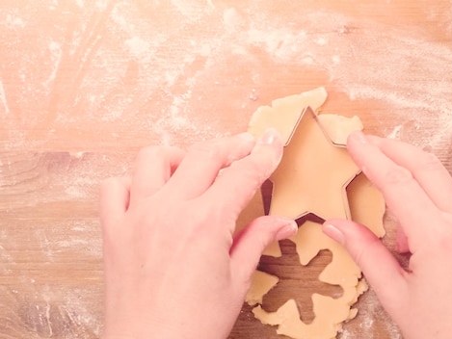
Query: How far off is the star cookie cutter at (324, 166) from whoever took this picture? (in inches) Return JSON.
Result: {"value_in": 21.4}
